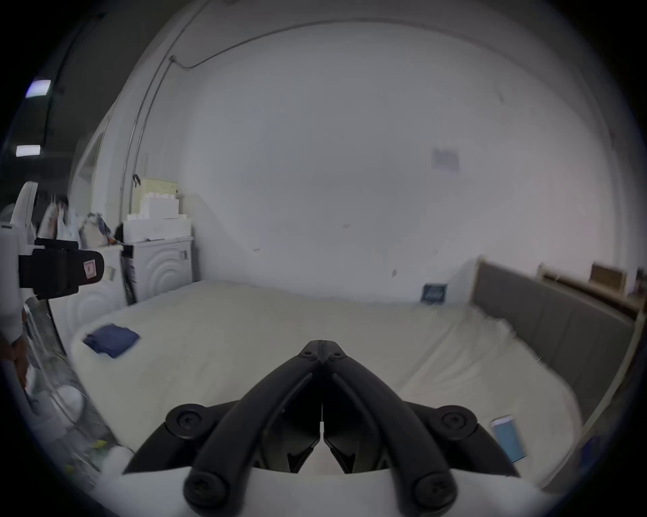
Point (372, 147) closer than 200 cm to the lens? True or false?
true
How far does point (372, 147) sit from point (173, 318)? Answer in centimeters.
152.5 cm
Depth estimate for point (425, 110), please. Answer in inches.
39.1 in
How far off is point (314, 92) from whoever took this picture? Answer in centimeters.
112.2 cm
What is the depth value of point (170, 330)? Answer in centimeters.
59.9 cm
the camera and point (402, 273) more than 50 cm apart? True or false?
true
